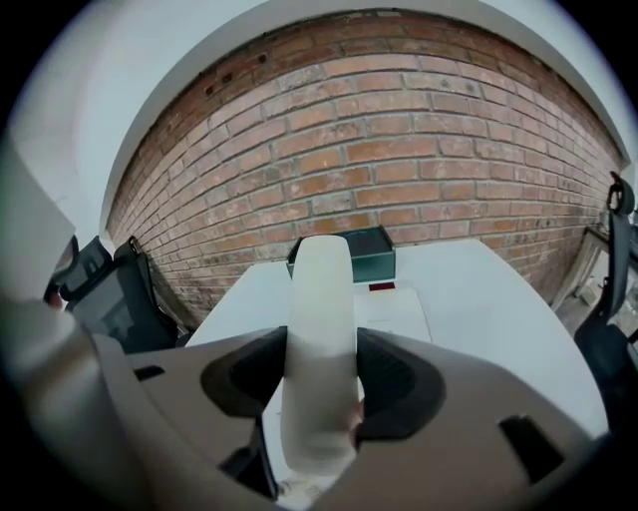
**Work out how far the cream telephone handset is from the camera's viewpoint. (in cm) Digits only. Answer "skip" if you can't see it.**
8.7

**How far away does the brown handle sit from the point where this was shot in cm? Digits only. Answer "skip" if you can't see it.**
skip

